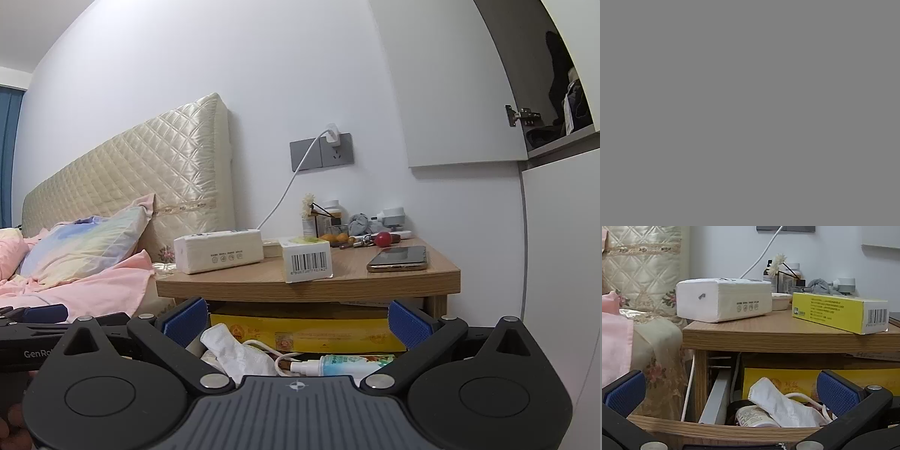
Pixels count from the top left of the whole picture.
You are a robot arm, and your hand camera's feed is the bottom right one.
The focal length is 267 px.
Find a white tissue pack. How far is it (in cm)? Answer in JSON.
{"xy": [722, 299], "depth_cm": 34.6}
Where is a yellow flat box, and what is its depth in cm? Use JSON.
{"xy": [792, 379], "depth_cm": 33.5}
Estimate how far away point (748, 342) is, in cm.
30.3
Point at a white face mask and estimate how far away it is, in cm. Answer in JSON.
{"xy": [779, 401], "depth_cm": 30.3}
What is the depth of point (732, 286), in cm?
36.0
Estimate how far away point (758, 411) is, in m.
0.298
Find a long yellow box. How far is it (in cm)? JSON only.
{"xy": [839, 311], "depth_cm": 31.6}
